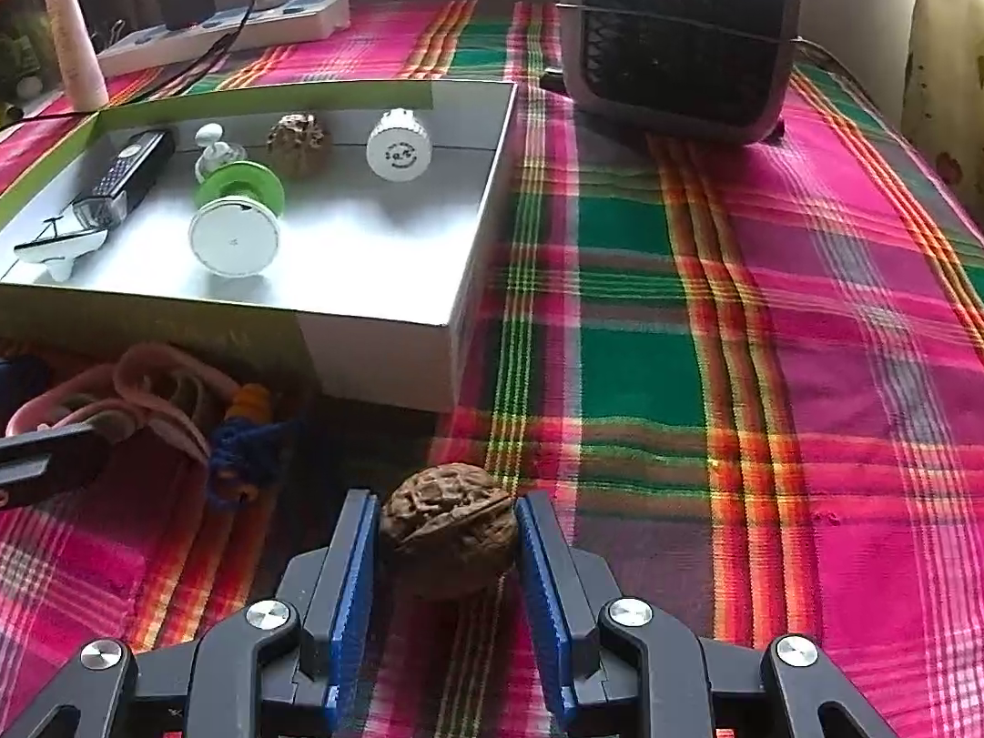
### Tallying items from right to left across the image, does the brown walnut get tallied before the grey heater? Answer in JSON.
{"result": "no"}

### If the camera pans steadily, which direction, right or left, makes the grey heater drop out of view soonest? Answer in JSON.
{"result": "left"}

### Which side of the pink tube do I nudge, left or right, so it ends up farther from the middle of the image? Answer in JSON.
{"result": "right"}

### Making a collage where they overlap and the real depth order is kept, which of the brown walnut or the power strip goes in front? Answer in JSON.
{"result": "the brown walnut"}

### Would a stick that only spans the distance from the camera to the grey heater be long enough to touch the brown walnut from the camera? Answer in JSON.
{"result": "yes"}

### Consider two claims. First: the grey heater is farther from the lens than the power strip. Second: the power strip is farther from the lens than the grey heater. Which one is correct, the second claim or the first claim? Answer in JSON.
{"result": "the second claim"}

